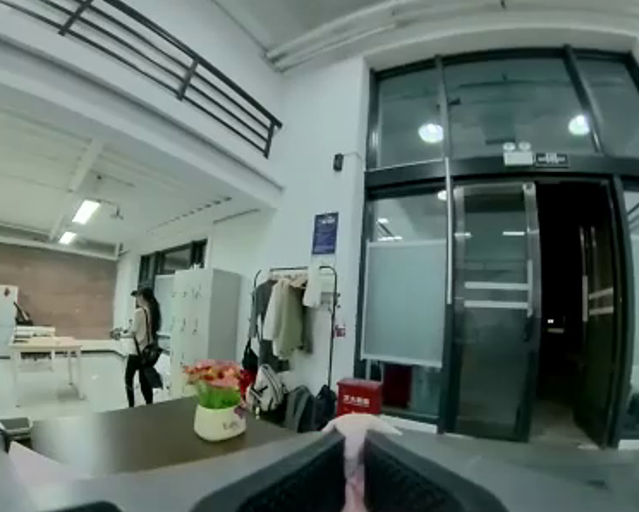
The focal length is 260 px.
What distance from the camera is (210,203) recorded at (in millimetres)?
3937

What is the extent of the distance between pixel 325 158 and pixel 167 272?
4231mm

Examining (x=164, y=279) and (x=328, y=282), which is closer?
(x=328, y=282)

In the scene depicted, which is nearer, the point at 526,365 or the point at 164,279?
the point at 526,365

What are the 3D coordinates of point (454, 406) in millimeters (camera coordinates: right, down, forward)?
(1219, 1341, 1885)

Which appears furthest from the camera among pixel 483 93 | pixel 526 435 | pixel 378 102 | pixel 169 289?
pixel 169 289

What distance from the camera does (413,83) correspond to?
3108 millimetres

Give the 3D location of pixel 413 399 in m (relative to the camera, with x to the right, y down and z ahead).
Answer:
(0.921, 1.414, 2.196)

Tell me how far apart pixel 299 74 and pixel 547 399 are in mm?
5248

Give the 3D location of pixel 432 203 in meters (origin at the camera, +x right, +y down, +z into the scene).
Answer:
(1.139, -0.571, 2.544)

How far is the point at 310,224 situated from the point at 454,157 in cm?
172.5

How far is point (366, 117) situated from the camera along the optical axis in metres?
3.134

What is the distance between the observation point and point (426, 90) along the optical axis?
296.7 cm

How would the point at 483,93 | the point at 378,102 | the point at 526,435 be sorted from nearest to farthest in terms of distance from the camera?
the point at 526,435 < the point at 483,93 < the point at 378,102

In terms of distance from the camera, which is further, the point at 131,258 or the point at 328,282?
the point at 131,258

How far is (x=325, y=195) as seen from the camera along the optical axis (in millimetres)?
2877

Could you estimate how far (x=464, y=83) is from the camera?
8.877 ft

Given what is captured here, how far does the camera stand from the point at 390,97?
3.255m

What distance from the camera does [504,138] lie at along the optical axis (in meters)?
2.310

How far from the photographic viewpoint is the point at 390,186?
9.153ft

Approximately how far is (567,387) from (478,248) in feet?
5.730

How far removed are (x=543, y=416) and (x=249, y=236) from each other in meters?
3.990

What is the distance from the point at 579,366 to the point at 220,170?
416.4cm
